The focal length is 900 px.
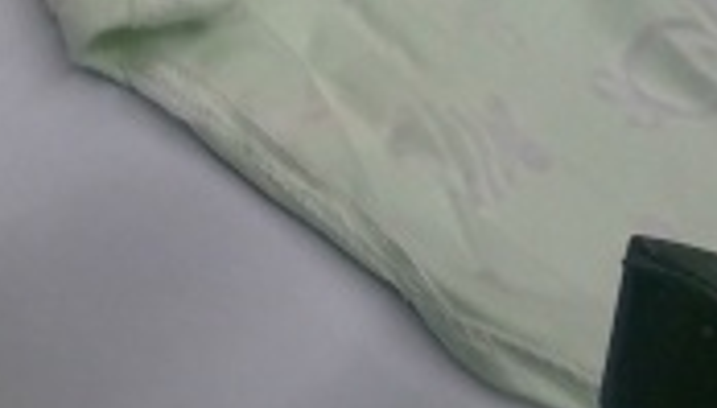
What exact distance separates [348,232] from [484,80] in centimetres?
4.8

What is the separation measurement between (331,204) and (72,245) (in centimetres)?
4.6

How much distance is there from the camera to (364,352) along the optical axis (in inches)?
5.92

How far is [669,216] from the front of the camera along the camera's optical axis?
177mm

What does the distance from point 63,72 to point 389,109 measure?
2.51 inches

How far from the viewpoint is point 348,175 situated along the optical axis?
162 millimetres

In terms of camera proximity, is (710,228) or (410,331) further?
(710,228)

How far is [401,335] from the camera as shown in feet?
0.50

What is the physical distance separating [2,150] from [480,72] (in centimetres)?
9.5

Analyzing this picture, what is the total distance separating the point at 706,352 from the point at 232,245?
87 mm

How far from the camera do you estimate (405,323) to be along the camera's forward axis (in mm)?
155

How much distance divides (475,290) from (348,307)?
0.02 meters

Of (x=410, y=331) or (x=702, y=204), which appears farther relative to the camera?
(x=702, y=204)

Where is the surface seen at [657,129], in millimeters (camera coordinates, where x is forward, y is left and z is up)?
(189, -56, 14)

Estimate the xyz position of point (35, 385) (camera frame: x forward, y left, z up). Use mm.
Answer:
(135, 51, -29)

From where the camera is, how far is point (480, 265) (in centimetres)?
15.8

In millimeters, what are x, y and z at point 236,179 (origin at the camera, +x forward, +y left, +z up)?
(164, 23, 5)

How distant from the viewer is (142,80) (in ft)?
0.55

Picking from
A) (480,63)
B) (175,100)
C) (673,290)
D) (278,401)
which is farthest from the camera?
(480,63)

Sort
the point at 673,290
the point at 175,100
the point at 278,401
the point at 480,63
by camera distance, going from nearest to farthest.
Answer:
the point at 673,290
the point at 278,401
the point at 175,100
the point at 480,63

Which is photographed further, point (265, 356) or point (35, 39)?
point (35, 39)

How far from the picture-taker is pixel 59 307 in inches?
5.63

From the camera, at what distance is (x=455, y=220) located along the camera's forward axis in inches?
6.47
